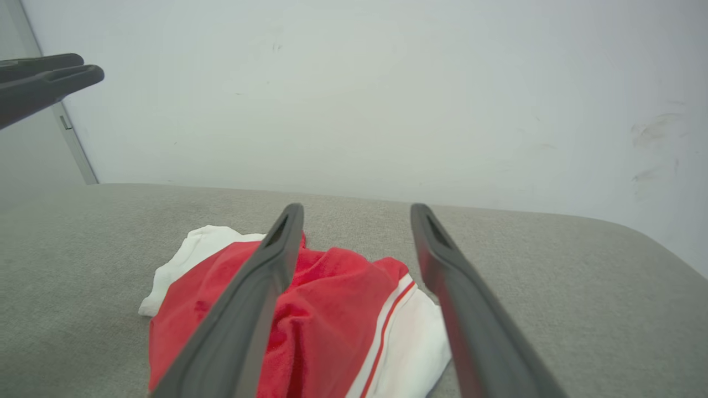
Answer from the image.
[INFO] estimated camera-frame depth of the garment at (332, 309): 16.3 cm.
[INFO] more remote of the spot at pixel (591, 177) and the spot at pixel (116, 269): The spot at pixel (591, 177).
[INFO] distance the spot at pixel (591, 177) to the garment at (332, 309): 62.8 cm.
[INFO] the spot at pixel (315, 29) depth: 51.8 cm.
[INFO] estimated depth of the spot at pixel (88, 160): 78.2 cm.
